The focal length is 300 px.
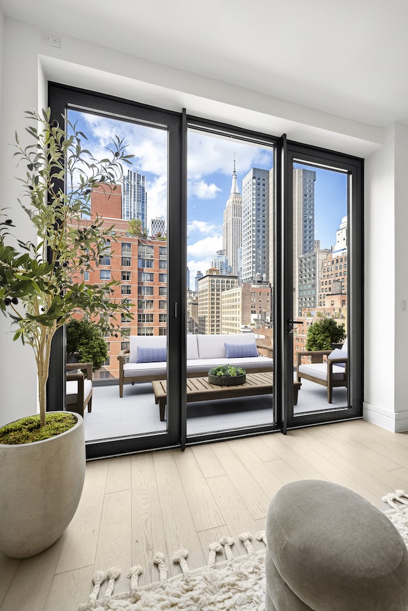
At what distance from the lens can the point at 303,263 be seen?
9.91 ft

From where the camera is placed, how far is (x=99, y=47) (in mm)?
2064

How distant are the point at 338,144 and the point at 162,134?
174 cm

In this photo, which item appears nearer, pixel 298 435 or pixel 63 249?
pixel 63 249

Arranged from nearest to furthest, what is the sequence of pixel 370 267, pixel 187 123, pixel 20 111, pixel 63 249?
pixel 63 249 → pixel 20 111 → pixel 187 123 → pixel 370 267

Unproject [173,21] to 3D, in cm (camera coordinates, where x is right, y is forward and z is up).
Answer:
(-19, 189, 178)

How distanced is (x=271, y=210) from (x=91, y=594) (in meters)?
2.89

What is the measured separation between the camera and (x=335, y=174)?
3182 millimetres

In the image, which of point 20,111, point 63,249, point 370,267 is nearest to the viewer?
point 63,249

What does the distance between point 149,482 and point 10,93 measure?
262 centimetres

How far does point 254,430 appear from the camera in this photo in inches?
108

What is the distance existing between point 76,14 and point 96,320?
1.97 metres

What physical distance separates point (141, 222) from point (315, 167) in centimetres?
190

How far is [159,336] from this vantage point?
8.25 feet

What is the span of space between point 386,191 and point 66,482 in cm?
348

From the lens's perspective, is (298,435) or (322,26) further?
(298,435)

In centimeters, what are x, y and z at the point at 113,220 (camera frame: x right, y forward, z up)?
(-71, 238, 67)

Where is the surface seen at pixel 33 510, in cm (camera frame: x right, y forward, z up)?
(-74, 132, -89)

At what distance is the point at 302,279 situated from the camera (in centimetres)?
298

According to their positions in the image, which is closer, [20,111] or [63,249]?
[63,249]

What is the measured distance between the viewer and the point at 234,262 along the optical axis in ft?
9.16

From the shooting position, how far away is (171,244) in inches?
98.1

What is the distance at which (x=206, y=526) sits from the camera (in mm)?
1584
